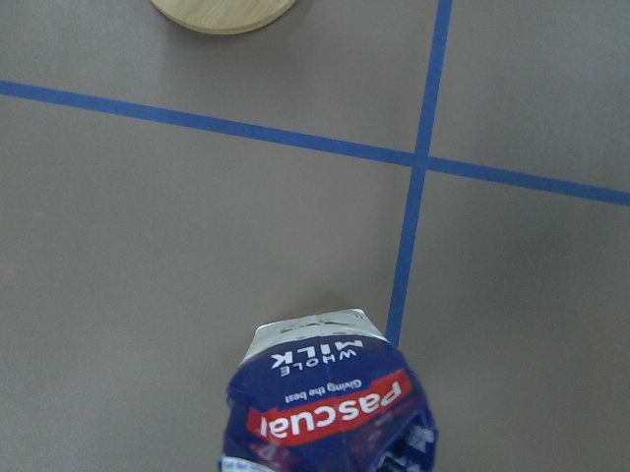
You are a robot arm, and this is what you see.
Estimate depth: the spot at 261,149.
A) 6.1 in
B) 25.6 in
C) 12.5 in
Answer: C
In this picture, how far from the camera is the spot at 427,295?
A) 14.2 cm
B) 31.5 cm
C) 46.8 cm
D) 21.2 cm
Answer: B
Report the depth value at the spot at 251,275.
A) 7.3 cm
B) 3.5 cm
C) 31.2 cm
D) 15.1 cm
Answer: C
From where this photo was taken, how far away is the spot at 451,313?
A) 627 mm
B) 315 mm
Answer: B
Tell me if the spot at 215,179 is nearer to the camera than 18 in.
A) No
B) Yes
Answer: B
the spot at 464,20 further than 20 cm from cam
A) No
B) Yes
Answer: B
